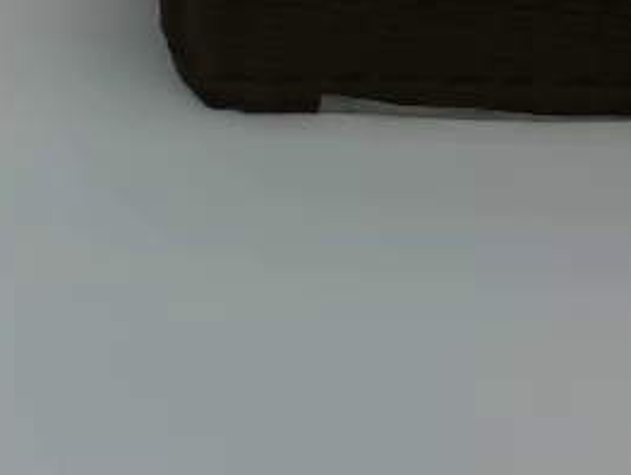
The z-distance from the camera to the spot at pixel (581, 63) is 54.0 centimetres.
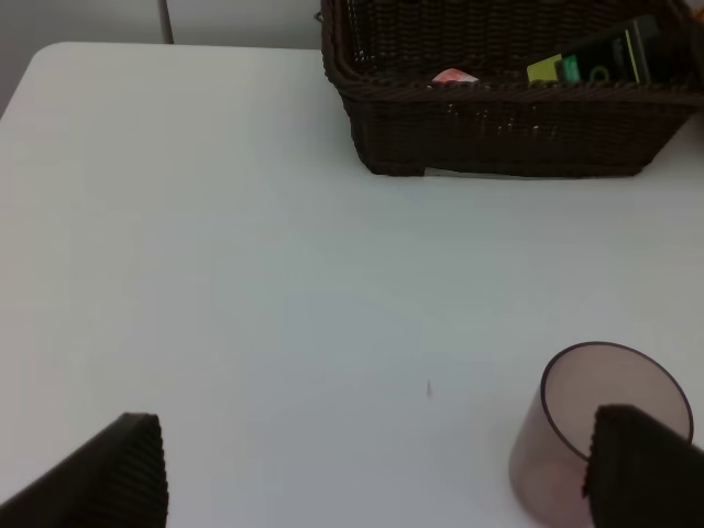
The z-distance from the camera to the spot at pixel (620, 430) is 10.9 centimetres.
